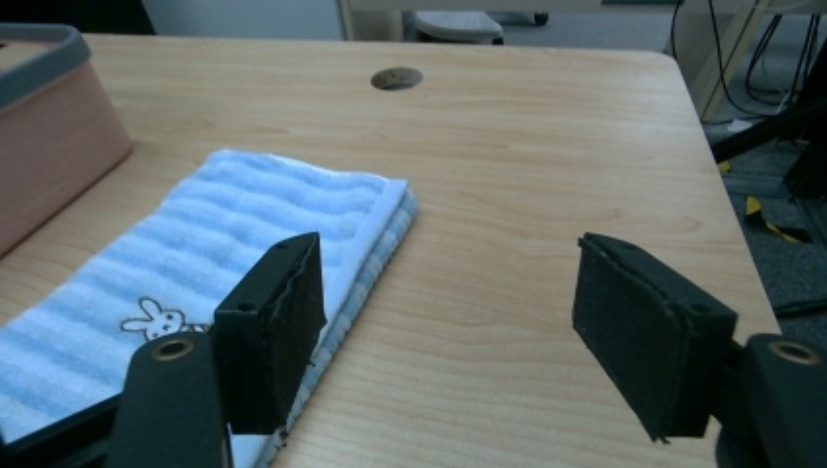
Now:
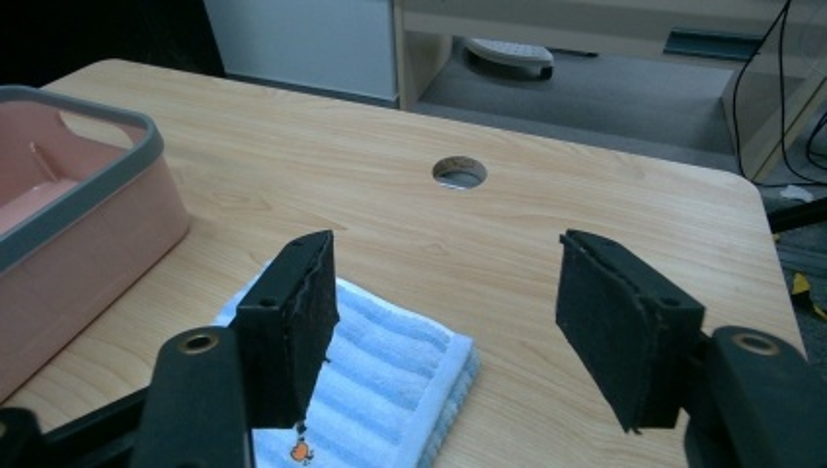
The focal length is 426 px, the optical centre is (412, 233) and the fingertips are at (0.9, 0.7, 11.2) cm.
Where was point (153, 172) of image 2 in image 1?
[81, 76]
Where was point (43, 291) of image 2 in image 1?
out of view
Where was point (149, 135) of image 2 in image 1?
[73, 39]
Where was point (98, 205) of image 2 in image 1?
[24, 100]
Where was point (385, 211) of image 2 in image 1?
[326, 114]
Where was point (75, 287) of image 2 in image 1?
[12, 187]
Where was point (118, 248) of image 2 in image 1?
[55, 153]
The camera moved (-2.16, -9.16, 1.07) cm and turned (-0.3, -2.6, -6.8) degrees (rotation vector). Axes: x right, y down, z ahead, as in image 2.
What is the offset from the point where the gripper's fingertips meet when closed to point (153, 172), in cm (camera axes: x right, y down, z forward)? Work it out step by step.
Match in image 1: (81, 76)
Lens distortion: small
Corrected for the turn = (81, 76) rotated by (0.3, 2.6, 6.8) degrees = (130, 43)
Parallax in y = 43 - 172 = -129 px
Pixels from centre = 43 - 233 = -190 px
Depth = (focal length * move down - pixels from centre * move ahead) / parallax = (426 * (-9.16) - (-190) * 1.07) / (-129) = (-3902.16 - (-203.3)) / (-129) = -3698.86 / (-129) = 28.7 cm
Right of the camera ~ -17.7 cm
Down from the camera ~ -4.1 cm
From the fingertips = (right, down, depth) - fingertips = (-17.7, -4.1, 28.7) - (0.9, 0.7, 11.2) = (-18.6, -4.8, 17.5) cm
If I closed now, would that point be between the fingertips? no
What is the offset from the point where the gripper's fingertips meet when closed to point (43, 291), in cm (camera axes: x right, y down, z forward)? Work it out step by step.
Match in image 1: out of view, so can't triangulate
Estimated depth ~ 24.0 cm
Right of the camera ~ -21.0 cm
Down from the camera ~ 3.3 cm
From the fingertips = (right, down, depth) - fingertips = (-21.0, 3.3, 24.0) - (0.9, 0.7, 11.2) = (-21.9, 2.6, 12.8) cm
If I closed now, would that point be between the fingertips? no
